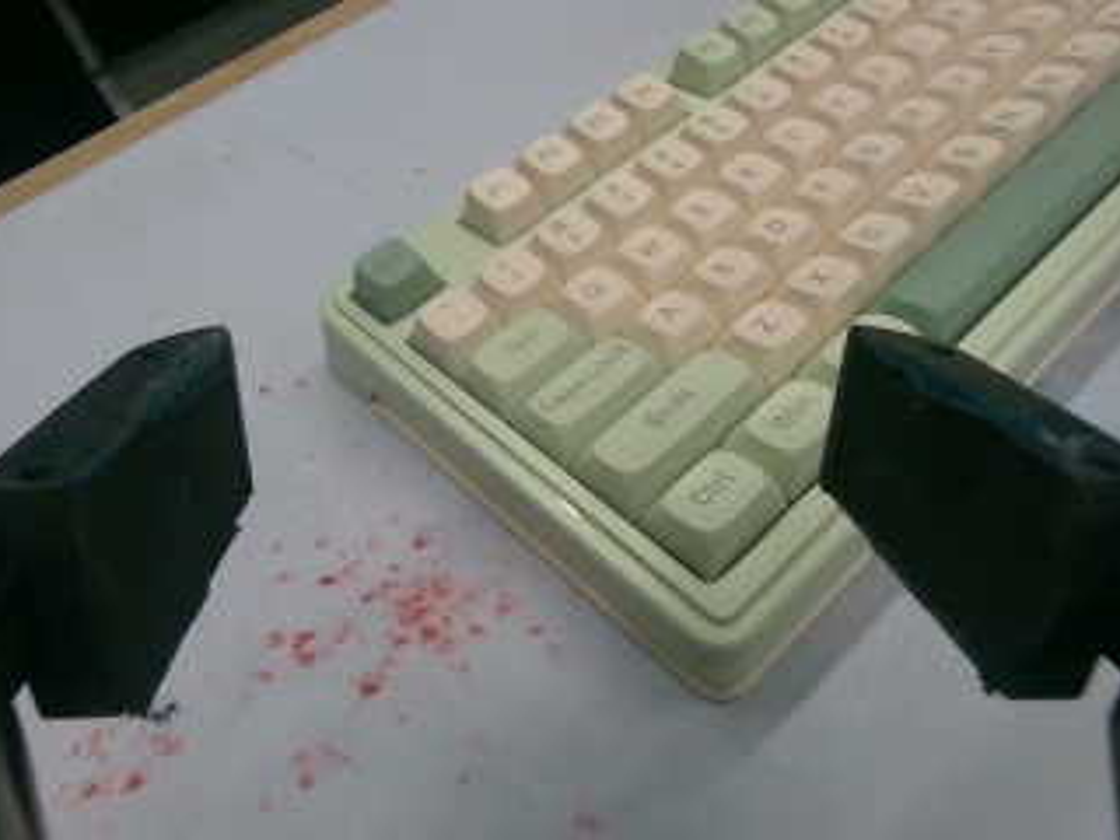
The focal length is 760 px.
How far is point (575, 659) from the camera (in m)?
0.155
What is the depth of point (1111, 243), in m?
0.168
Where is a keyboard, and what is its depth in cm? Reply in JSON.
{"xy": [915, 166], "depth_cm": 19.0}
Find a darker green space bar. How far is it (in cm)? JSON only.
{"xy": [985, 253], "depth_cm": 16.4}
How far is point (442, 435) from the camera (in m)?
0.180
